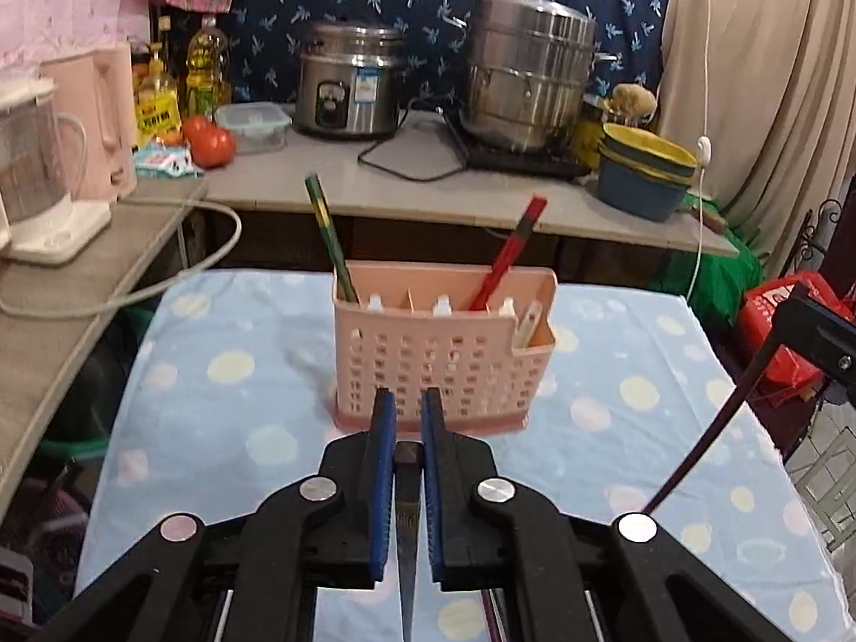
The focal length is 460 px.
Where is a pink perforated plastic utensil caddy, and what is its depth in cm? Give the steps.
Position in the image: (400, 348)
Edge pixels: (336, 344), (550, 353)
Size in the image = √((550 − 336)² + (353 − 344)²) = 214 px
Actual size ≈ 17.6 cm
Distance = focal length × actual size ÷ size in the image = 460 × 17.6 ÷ 214 = 37.8 cm
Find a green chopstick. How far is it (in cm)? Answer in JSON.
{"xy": [322, 224], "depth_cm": 35.1}
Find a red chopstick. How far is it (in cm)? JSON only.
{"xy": [511, 250], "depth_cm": 36.8}
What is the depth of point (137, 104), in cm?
76.2
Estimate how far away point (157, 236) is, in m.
0.53
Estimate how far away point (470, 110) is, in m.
0.92
